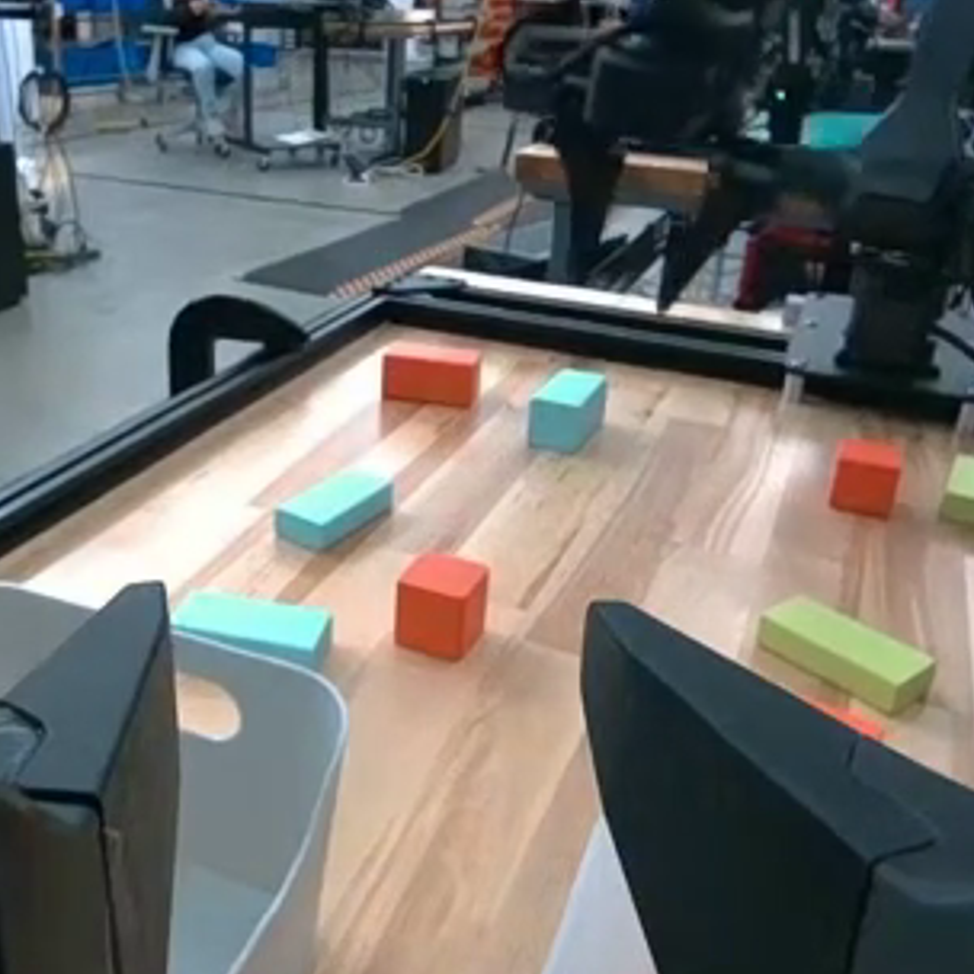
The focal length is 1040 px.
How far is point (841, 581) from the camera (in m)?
0.482
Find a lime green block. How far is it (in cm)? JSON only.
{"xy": [857, 658], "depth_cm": 40.3}
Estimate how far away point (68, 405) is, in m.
2.822
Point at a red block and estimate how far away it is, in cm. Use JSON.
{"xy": [437, 626], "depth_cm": 41.7}
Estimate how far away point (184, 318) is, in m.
0.722
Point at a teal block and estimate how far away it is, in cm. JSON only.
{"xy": [344, 501], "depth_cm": 51.0}
